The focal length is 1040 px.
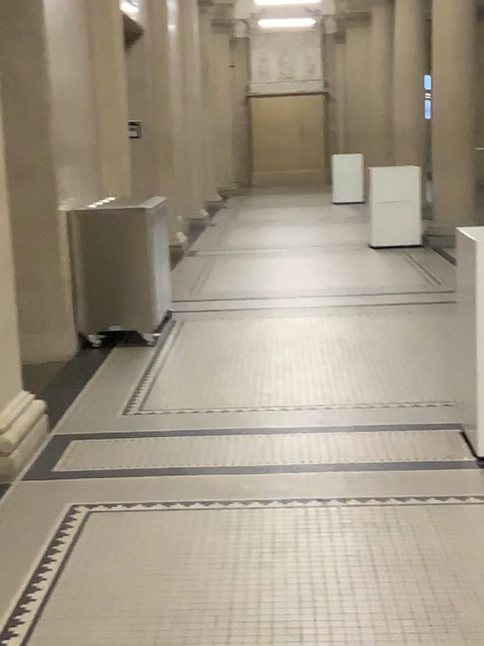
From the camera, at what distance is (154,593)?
3445 millimetres

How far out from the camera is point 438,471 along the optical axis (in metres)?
4.56

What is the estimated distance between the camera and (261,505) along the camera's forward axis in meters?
4.23

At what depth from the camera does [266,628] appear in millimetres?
3178

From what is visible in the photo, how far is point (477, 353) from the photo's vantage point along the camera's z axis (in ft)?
15.0

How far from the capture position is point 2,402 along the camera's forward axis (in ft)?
16.2
